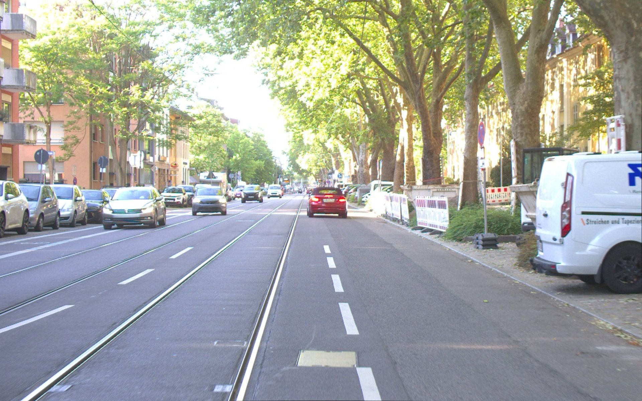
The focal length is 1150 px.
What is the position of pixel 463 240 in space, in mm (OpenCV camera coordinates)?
(3755, 1141, 29642)

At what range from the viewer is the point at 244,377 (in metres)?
9.05

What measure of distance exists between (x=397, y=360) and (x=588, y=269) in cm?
669

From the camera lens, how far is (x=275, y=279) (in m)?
17.8

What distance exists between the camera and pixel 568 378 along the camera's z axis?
947 cm

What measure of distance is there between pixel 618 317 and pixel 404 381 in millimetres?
5552

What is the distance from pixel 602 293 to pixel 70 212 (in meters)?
29.3

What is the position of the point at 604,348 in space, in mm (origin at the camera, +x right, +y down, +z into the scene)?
(2756, 1456, 11077)

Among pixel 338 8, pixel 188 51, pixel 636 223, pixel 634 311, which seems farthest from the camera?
pixel 188 51

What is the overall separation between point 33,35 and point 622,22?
4538 cm

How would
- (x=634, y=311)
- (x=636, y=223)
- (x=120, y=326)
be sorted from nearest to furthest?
(x=120, y=326), (x=634, y=311), (x=636, y=223)

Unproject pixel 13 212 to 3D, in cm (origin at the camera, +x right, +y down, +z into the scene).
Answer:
(-873, 45, 3281)

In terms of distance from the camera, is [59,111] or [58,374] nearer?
[58,374]

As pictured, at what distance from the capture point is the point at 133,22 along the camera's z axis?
75971 mm

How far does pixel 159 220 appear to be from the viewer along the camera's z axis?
4007 cm

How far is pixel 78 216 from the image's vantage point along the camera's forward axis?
42569 millimetres

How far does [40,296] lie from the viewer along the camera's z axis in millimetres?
15104

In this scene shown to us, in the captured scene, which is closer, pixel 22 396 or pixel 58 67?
pixel 22 396

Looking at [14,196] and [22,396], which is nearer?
[22,396]

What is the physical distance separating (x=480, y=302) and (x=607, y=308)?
1627 millimetres

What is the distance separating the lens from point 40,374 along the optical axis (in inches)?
351

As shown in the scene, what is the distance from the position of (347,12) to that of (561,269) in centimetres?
3672

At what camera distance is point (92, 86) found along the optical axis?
71.5 metres
